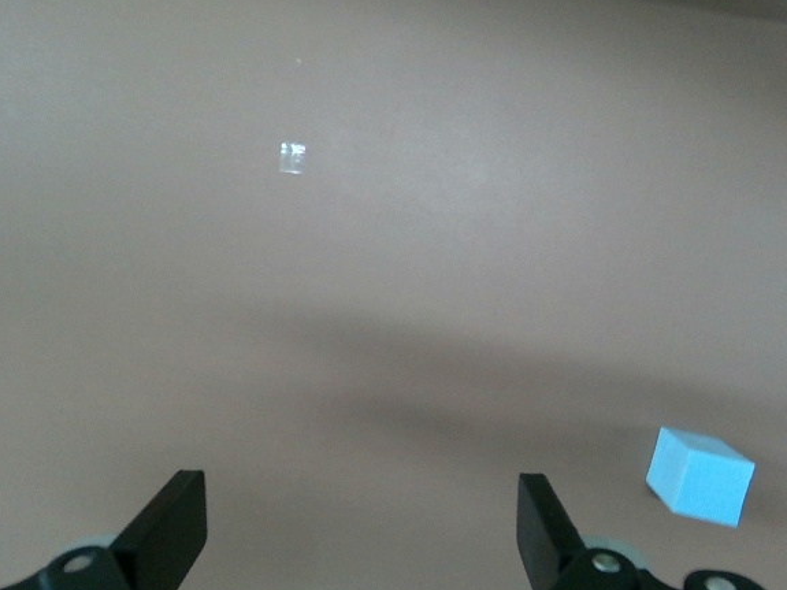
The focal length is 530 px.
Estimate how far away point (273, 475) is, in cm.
56.8
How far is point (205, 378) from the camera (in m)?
0.560
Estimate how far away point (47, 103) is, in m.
0.535
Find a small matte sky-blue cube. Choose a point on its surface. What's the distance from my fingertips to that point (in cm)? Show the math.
Where the fingertips would meet: pixel (363, 483), depth ~ 16.4 cm
Small matte sky-blue cube: pixel (701, 478), depth ~ 48.6 cm
Ahead = object depth - fingertip depth = 48.6 - 16.4 = 32.2 cm
Right of the fingertips ~ 29.1 cm
Down from the fingertips ~ 11.9 cm
Straight-line distance = sqrt(ahead**2 + right**2 + down**2) = sqrt(32.2**2 + 29.1**2 + 11.9**2) = 45.0 cm
